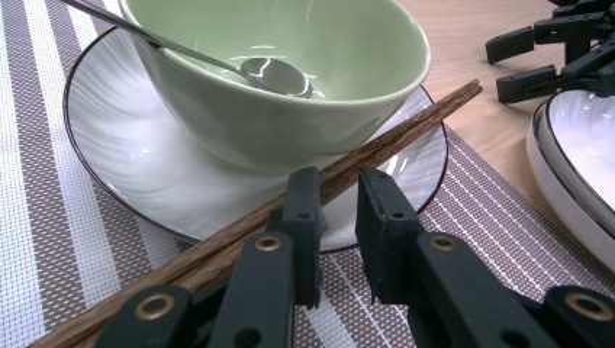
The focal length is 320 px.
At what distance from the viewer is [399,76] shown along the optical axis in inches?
5.67

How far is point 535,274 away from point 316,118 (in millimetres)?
151

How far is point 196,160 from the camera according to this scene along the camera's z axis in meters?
0.153

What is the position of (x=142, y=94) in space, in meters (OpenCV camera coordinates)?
(-0.087, -0.042, 0.166)

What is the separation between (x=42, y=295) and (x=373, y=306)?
12.3 centimetres

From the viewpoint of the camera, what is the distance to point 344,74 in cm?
18.1

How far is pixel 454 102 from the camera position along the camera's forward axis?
0.617 feet

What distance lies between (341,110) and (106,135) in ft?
0.345

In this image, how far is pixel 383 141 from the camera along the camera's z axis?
0.456 ft

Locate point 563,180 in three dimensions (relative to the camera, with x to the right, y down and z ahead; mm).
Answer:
(135, 4, 165)

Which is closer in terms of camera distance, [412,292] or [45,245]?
[412,292]

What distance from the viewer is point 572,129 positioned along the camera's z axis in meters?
0.232

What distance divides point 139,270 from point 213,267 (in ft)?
0.182

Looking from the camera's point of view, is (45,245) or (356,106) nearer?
(356,106)

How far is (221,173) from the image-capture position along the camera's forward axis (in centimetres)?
15.3

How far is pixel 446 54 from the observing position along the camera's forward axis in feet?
1.020

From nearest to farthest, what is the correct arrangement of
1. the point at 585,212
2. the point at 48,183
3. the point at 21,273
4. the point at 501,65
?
the point at 21,273
the point at 48,183
the point at 585,212
the point at 501,65
